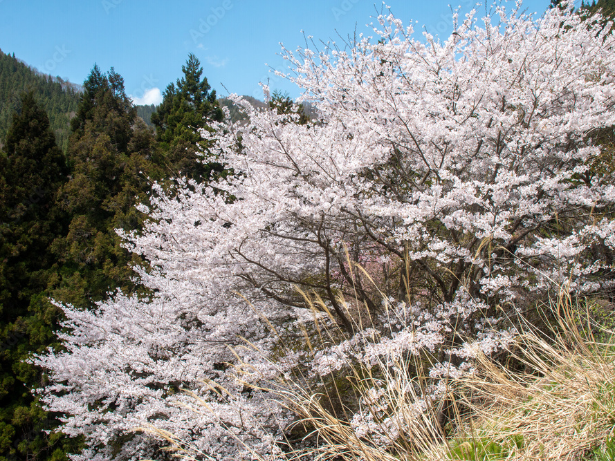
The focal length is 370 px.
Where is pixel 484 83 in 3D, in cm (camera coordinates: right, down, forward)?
(173, -144, 370)

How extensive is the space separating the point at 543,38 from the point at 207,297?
479 cm

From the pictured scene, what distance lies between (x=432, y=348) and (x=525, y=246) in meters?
1.99

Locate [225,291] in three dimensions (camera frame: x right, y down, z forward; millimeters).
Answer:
(-971, 723, 4435)

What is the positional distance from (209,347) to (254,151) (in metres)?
2.44

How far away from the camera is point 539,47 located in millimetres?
3963

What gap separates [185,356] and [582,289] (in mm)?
4242

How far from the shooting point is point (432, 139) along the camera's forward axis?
12.5 feet

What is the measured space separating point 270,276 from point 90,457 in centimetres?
448

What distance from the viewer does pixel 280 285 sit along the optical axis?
15.1ft

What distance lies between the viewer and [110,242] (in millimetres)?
12318

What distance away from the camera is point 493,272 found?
12.9 feet

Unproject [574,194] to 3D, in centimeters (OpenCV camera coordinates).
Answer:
(243, -33, 347)

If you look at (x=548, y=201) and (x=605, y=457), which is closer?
(x=605, y=457)

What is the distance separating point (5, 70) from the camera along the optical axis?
48135mm

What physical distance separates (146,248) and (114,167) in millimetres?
9864

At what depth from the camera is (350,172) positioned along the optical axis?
11.9ft

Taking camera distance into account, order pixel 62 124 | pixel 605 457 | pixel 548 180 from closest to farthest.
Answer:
pixel 605 457 < pixel 548 180 < pixel 62 124

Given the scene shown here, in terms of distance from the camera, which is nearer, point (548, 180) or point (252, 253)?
point (548, 180)

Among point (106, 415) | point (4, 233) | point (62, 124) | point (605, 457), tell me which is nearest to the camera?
point (605, 457)

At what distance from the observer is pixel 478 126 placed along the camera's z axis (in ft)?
12.4

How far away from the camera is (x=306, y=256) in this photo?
4.61 metres

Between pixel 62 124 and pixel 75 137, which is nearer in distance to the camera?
pixel 75 137
